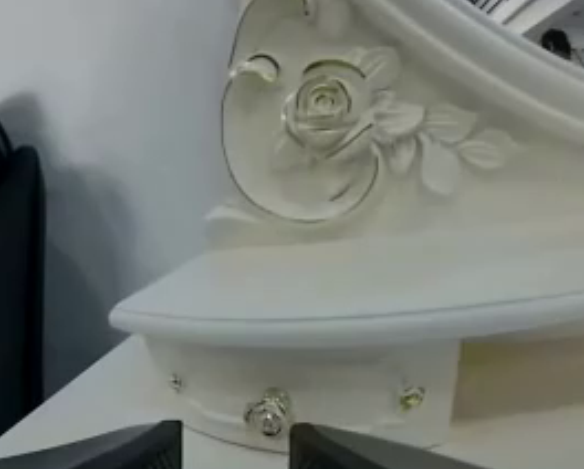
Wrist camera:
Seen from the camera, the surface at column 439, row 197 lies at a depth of 23.0 cm.
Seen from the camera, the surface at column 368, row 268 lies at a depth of 18.5 cm.
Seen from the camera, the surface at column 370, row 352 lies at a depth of 14.0 cm.
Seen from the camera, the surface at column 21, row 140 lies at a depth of 42.6 cm.
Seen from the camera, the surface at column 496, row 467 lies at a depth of 13.4 cm.
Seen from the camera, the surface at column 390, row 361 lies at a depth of 14.0 cm.
